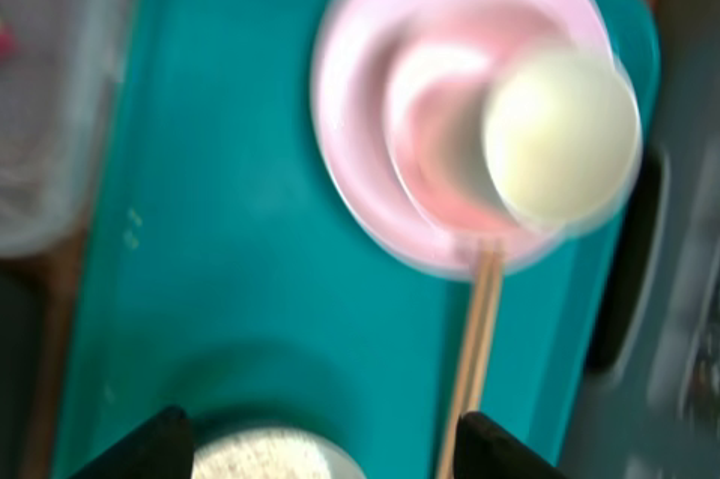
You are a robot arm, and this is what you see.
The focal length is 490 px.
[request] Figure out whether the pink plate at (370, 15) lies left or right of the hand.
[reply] right
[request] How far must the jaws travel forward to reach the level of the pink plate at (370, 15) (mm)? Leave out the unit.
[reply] 211
